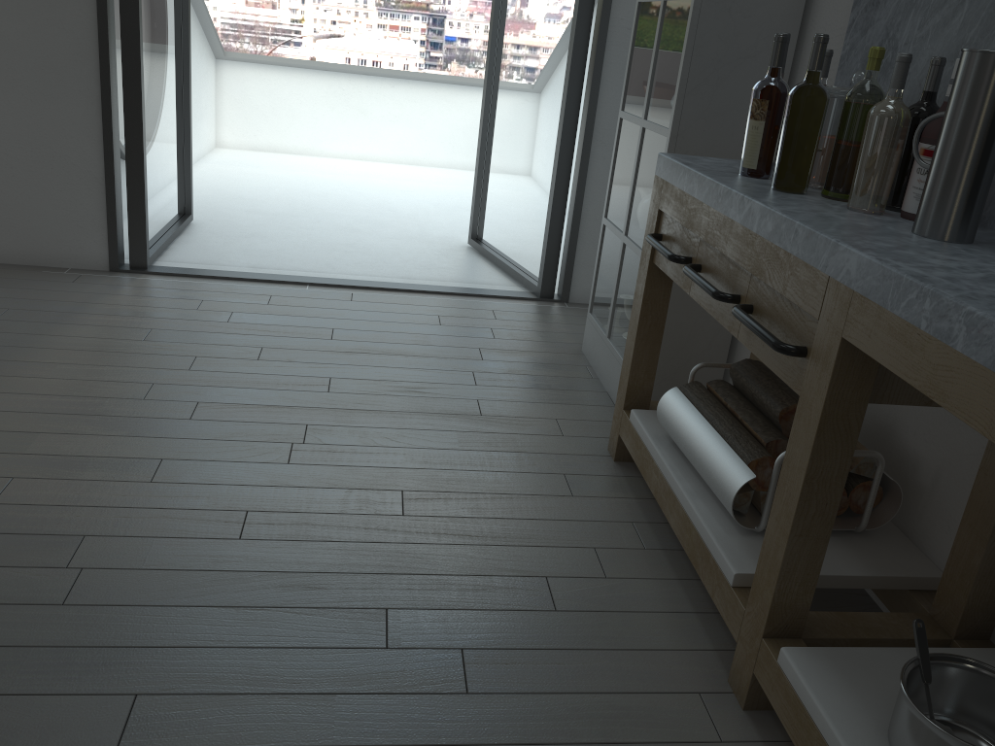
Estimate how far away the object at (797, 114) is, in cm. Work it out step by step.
Endpoints: (823, 33), (785, 191)
Real size ≈ 37.2 cm
Apparent size = √((823 - 785)² + (191 - 33)²) = 163 px
Focal length ≈ 860 px
Distance from the camera = focal length × real size / apparent size = 860 × 37.2 / 163 = 196.3 cm
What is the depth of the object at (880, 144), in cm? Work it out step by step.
Endpoints: (904, 53), (866, 213)
Real size ≈ 34.5 cm
Apparent size = √((904 - 866)² + (213 - 53)²) = 164 px
Distance from the camera = focal length × real size / apparent size = 860 × 34.5 / 164 = 180.9 cm
